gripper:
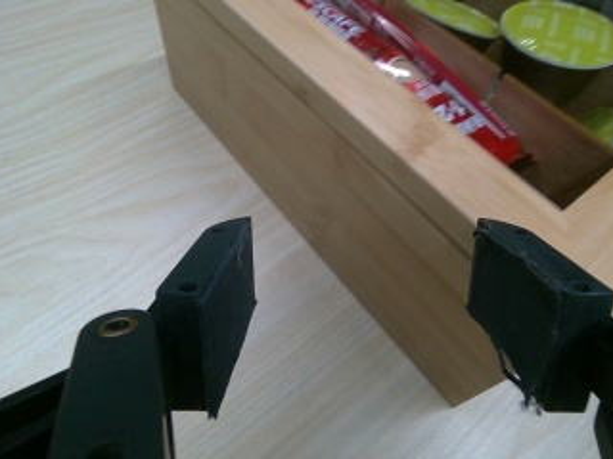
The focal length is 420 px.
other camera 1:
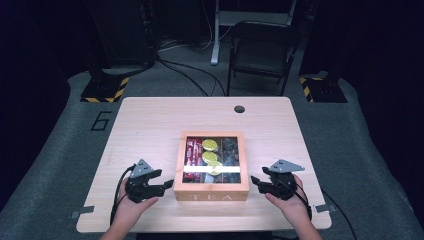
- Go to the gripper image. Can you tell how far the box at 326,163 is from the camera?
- 15.0 centimetres
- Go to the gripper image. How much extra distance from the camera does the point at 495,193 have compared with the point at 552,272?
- 4.1 centimetres
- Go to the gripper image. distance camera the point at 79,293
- 17.8 centimetres
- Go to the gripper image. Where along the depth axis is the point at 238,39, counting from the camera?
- 15.9 centimetres
